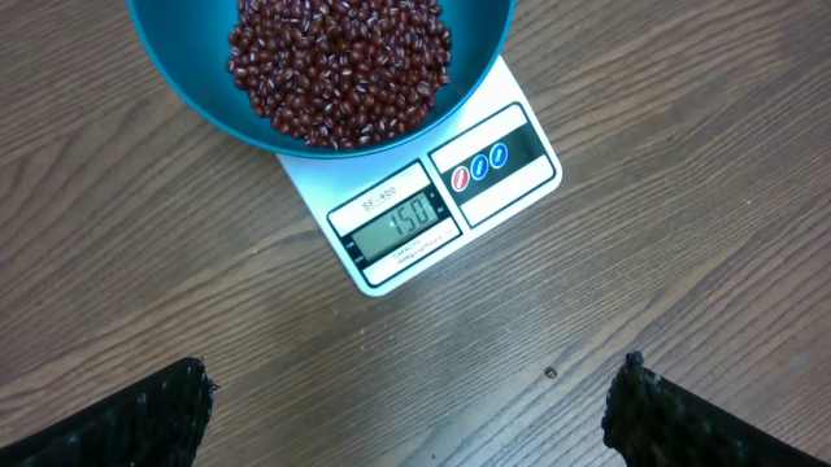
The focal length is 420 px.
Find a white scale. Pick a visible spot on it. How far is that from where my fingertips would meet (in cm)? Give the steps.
Where the fingertips would meet: pixel (413, 384), depth ≈ 9.5 cm
White scale: pixel (408, 201), depth ≈ 26.4 cm
Ahead = object depth - fingertip depth = 26.4 - 9.5 = 16.9 cm
Right of the fingertips ≈ -0.5 cm
Down from the fingertips ≈ -5.5 cm
Total distance = sqrt(ahead^2 + right^2 + down^2) = sqrt(16.9^2 + (-0.5)^2 + (-5.5)^2) = 17.8 cm
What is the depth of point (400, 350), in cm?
28.1
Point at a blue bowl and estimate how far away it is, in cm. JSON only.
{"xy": [183, 26], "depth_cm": 20.5}
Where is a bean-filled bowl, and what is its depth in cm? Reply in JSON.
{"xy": [327, 78], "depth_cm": 21.8}
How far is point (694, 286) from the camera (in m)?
0.296
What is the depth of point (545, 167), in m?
0.273
